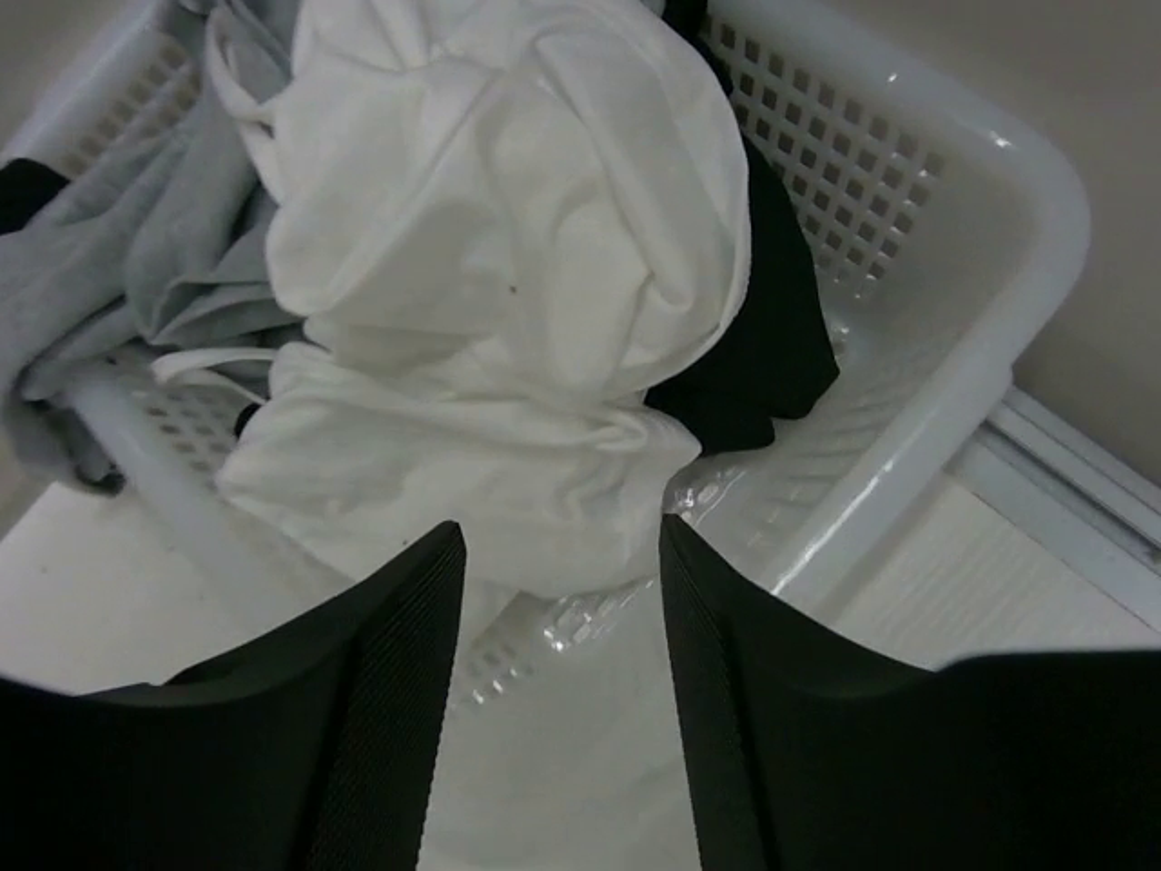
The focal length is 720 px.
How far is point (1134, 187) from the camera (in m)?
0.185
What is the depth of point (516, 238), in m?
0.190
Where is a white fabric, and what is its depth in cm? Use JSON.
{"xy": [505, 180], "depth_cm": 18.3}
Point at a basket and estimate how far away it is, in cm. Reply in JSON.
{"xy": [946, 218], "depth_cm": 22.6}
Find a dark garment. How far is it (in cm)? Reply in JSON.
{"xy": [29, 185], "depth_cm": 28.0}
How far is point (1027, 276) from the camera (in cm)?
19.9
